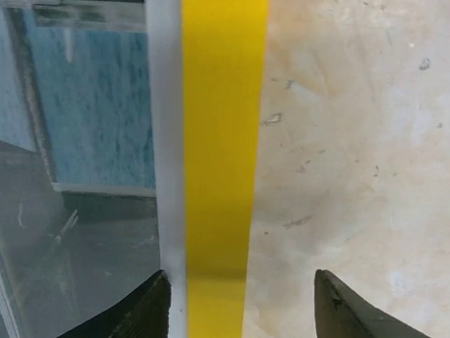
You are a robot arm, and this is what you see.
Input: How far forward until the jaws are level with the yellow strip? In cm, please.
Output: approx. 3.3 centimetres
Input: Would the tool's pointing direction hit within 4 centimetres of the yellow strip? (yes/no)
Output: no
